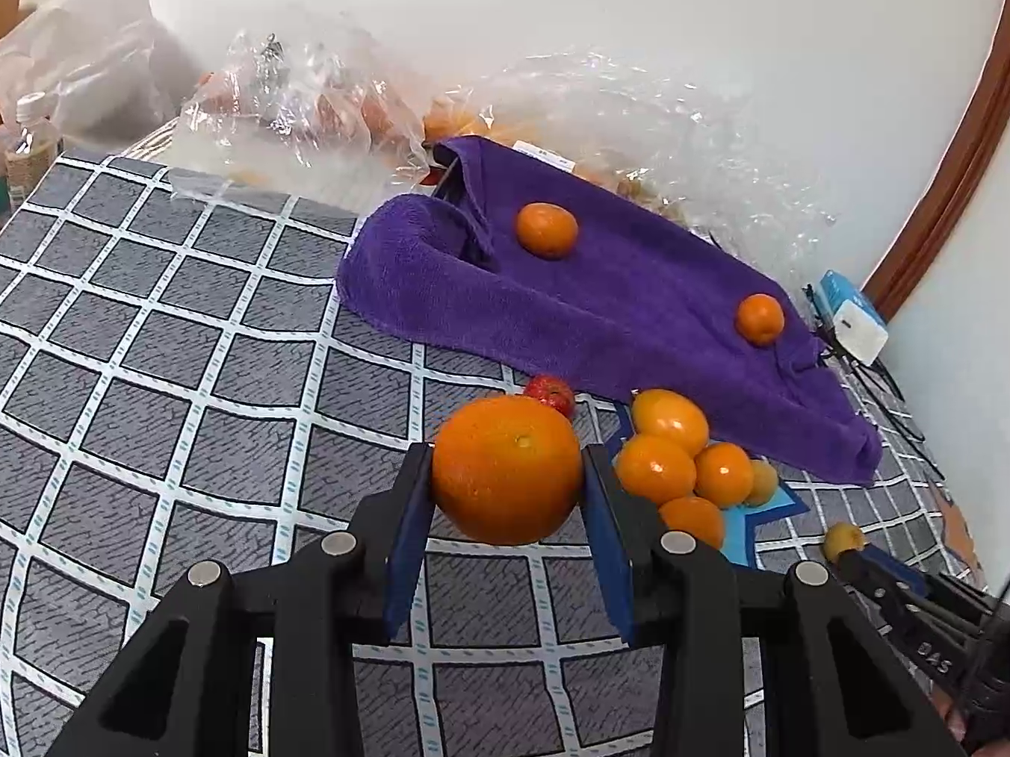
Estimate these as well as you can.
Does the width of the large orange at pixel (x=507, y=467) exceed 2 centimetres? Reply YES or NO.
YES
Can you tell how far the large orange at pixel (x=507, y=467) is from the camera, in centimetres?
Around 10.1 centimetres
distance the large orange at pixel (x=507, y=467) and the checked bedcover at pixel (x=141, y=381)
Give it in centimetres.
Around 13.9 centimetres
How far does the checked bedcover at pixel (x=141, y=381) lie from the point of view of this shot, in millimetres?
Around 130 millimetres
